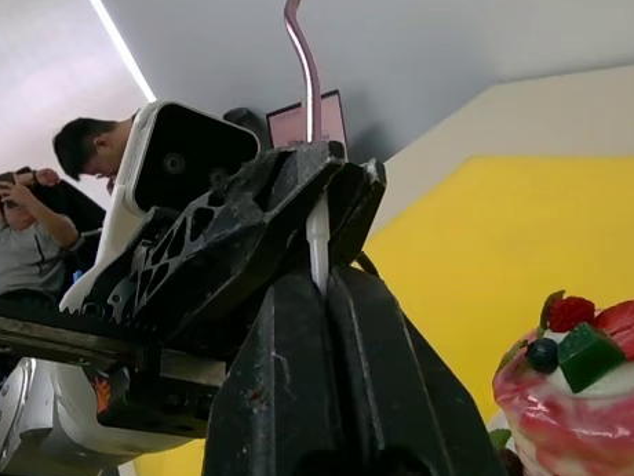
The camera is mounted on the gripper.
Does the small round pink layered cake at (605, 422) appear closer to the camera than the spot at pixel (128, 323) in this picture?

no

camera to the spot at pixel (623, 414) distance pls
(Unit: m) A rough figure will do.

~0.21 m

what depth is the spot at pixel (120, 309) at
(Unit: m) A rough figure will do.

~0.15 m

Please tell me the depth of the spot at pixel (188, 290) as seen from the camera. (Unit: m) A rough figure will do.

~0.12 m

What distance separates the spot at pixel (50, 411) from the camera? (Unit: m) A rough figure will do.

~0.20 m

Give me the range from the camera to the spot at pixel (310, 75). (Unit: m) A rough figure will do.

~0.13 m

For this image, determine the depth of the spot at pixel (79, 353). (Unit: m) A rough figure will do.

~0.13 m

